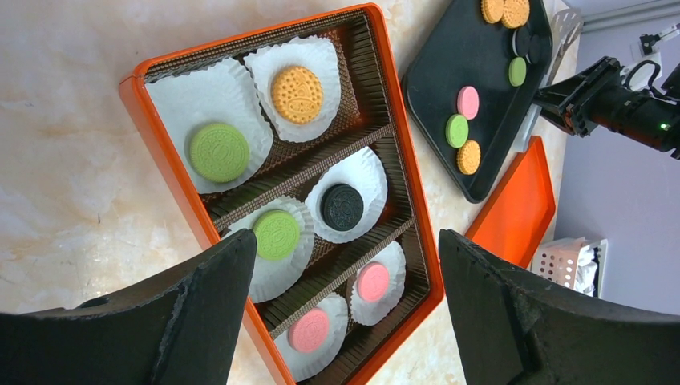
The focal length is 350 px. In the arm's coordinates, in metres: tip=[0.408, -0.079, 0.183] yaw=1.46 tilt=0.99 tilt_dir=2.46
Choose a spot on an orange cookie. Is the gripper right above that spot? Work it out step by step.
Orange cookie: at (296, 87)
Where the gripper would land: (235, 208)
Error right in the image ~ 0.065 m
Error up in the image ~ 0.095 m
Image right, in the arm's axes = (cos(yaw), sin(yaw)) = (cos(1.46), sin(1.46)) = (0.111, 0.994)
Image up, in the arm's axes = (-sin(yaw), cos(yaw)) = (-0.994, 0.111)
Move = error right * image right + error up * image up = 0.065 * (0.111, 0.994) + 0.095 * (-0.994, 0.111) = (-0.087, 0.075) m
New position = tip + move = (0.408, -0.079) + (-0.087, 0.075) = (0.321, -0.004) m
Length of the move = sqrt((-0.087)**2 + 0.075**2) = 0.115 m
Lined up (within 0.02 m)? 0.115 >= 0.02, so no
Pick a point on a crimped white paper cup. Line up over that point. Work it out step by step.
Crimped white paper cup: at (201, 98)
Where the gripper would land: (235, 208)
Error right in the image ~ -0.011 m
Error up in the image ~ 0.079 m
Image right, in the arm's axes = (cos(yaw), sin(yaw)) = (cos(1.46), sin(1.46)) = (0.111, 0.994)
Image up, in the arm's axes = (-sin(yaw), cos(yaw)) = (-0.994, 0.111)
Move = error right * image right + error up * image up = -0.011 * (0.111, 0.994) + 0.079 * (-0.994, 0.111) = (-0.080, -0.002) m
New position = tip + move = (0.408, -0.079) + (-0.080, -0.002) = (0.328, -0.081) m
Length of the move = sqrt((-0.080)**2 + (-0.002)**2) = 0.080 m
Lined up before the move (within 0.02 m)? 0.080 >= 0.02, so no
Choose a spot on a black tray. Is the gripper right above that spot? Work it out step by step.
Black tray: at (463, 58)
Where the gripper would land: (235, 208)
Error right in the image ~ 0.336 m
Error up in the image ~ 0.173 m
Image right, in the arm's axes = (cos(yaw), sin(yaw)) = (cos(1.46), sin(1.46)) = (0.111, 0.994)
Image up, in the arm's axes = (-sin(yaw), cos(yaw)) = (-0.994, 0.111)
Move = error right * image right + error up * image up = 0.336 * (0.111, 0.994) + 0.173 * (-0.994, 0.111) = (-0.135, 0.353) m
New position = tip + move = (0.408, -0.079) + (-0.135, 0.353) = (0.273, 0.274) m
Length of the move = sqrt((-0.135)**2 + 0.353**2) = 0.378 m
Lined up (within 0.02 m)? 0.378 >= 0.02, so no
